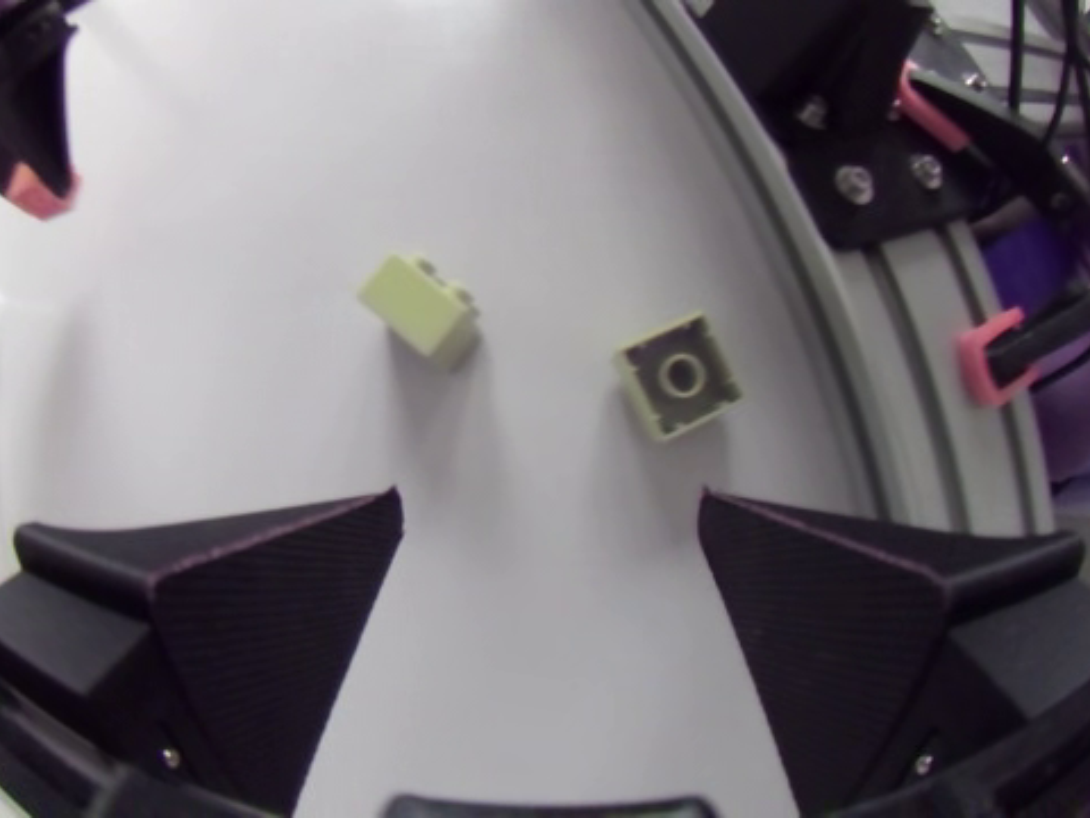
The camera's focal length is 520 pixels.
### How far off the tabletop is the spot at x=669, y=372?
21 mm

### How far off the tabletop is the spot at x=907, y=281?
40 mm

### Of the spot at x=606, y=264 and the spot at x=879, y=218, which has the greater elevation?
the spot at x=879, y=218

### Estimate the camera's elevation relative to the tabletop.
176 mm

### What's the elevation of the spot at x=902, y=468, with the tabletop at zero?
38 mm

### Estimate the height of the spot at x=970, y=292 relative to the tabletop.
38 mm

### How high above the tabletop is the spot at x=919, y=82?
62 mm

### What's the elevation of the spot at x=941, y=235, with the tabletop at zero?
39 mm

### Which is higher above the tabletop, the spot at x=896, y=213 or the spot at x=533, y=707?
the spot at x=896, y=213

